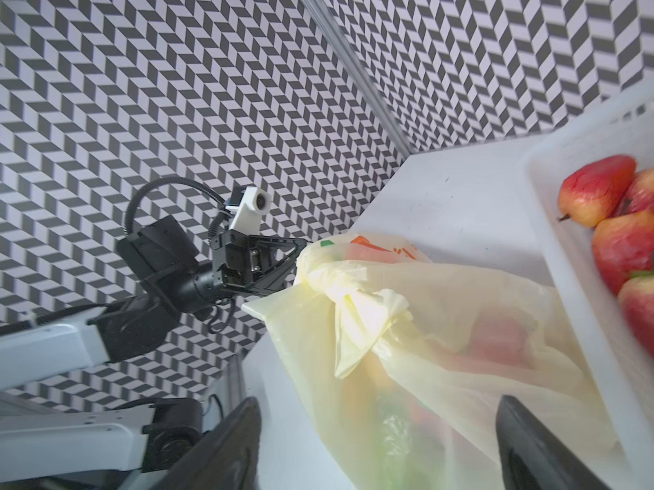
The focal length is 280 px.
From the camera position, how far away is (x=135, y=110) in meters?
0.646

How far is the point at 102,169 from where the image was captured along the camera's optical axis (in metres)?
0.647

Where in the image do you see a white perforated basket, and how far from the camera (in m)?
[581, 297], 0.155 m

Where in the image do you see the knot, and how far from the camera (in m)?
(335, 288), 0.179 m

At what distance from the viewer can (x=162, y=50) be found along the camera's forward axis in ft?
2.108

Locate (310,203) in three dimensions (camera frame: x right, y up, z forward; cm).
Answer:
(-3.6, 10.8, 80.1)

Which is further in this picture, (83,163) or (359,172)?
(359,172)

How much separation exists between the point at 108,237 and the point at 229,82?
1.362ft

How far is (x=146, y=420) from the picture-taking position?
1.338 ft

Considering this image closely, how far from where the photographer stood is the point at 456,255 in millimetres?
406

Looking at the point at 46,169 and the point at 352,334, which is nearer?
the point at 352,334

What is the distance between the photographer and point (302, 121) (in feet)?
2.482

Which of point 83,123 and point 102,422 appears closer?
point 102,422

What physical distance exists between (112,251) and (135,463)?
0.428 metres

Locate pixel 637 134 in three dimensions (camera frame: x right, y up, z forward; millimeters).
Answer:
(297, 102, 221)

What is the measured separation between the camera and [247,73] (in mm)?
696

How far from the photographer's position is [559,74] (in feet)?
1.262

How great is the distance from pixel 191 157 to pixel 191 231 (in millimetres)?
159

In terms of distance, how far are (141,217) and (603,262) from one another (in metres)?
0.805
